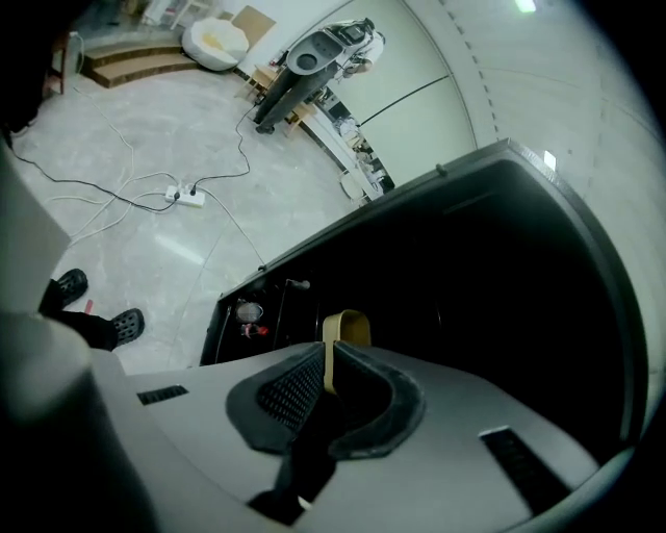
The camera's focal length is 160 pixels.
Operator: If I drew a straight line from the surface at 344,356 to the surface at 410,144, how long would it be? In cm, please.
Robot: Looks like 356.8 centimeters.
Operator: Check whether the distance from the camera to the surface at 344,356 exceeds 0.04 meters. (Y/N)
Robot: Y.
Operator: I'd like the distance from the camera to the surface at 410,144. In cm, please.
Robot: Its depth is about 235.2 centimeters.
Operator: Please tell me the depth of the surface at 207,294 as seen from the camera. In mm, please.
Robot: Roughly 684 millimeters from the viewpoint.
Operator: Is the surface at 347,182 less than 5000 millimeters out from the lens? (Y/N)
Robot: Y.
